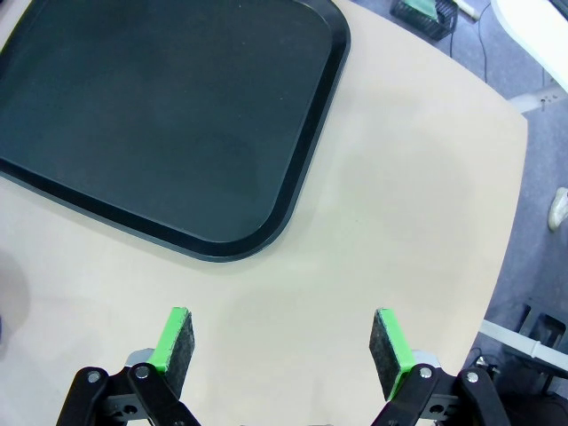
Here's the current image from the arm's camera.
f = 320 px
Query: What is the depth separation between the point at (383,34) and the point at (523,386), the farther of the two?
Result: 1088 mm
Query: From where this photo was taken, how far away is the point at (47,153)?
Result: 228 mm
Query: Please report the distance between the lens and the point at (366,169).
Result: 275 mm
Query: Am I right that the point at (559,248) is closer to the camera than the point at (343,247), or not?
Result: no
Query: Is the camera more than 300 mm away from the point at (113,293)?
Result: no
